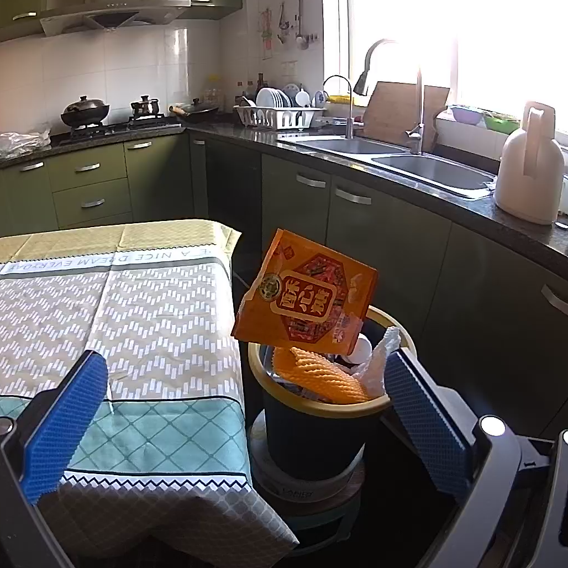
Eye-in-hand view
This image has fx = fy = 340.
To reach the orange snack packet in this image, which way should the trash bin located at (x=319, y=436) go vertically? Up
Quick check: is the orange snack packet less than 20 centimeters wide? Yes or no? Yes
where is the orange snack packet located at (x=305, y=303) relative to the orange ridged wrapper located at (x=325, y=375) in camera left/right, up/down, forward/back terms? Left 2.3 centimeters, up 8.0 centimeters, forward 0.4 centimeters
